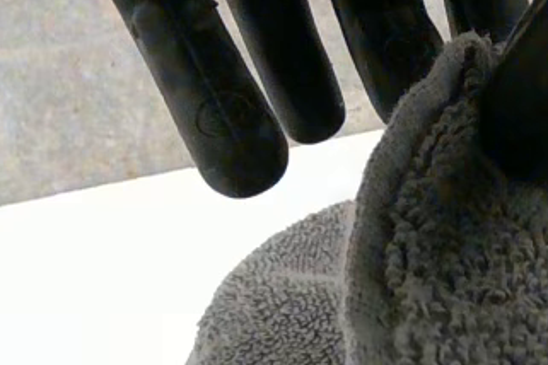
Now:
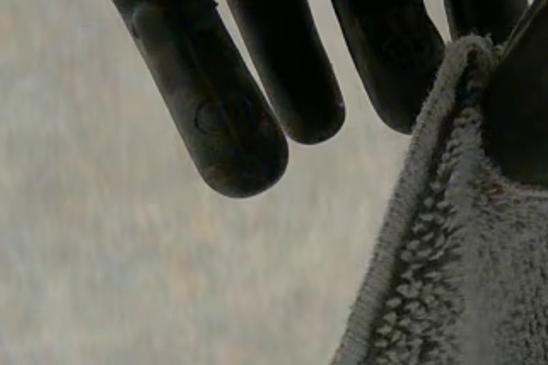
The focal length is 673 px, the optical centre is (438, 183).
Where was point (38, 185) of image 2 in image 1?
out of view
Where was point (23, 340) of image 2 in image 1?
out of view
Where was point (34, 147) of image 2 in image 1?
out of view
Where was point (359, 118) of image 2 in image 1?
out of view
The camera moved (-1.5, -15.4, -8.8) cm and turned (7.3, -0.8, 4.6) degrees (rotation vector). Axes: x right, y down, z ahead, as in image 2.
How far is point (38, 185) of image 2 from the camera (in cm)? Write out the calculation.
Same point in image 1: out of view, so can't triangulate
Depth by eye ≈ 60.3 cm
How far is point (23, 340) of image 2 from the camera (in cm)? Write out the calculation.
Same point in image 1: out of view, so can't triangulate
Depth by eye ≈ 61.3 cm
